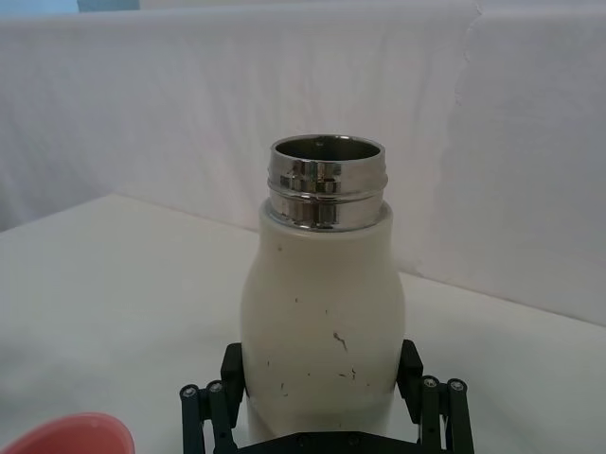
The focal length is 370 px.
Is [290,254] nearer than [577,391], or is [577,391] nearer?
[290,254]

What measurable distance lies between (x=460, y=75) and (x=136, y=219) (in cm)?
52.4

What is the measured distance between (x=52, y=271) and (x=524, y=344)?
0.554 metres

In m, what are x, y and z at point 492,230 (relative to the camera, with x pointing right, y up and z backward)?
(0.199, 0.003, -0.395)

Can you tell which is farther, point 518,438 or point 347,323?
point 518,438

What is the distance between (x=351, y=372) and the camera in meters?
0.134

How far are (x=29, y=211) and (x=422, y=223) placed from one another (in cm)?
94.1

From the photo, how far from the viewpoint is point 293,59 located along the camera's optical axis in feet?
1.398

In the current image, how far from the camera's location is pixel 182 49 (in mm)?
494

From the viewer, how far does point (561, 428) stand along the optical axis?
278 millimetres

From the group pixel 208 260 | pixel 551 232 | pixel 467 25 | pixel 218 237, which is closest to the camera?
pixel 467 25

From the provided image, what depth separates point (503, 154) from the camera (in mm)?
360

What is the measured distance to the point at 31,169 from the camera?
81.8 centimetres

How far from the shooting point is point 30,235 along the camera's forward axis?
570mm

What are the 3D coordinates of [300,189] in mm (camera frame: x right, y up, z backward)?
(-2, 13, -116)

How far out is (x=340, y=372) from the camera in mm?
133

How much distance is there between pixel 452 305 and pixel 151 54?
0.519 metres

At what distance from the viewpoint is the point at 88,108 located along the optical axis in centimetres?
63.5

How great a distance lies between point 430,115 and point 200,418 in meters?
0.348

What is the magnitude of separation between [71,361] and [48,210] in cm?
67.2

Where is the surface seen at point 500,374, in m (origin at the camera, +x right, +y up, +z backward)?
(0.171, -0.125, -0.326)

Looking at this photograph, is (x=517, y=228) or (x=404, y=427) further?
(x=517, y=228)

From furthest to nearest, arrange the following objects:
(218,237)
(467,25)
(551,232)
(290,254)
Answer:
1. (218,237)
2. (551,232)
3. (467,25)
4. (290,254)
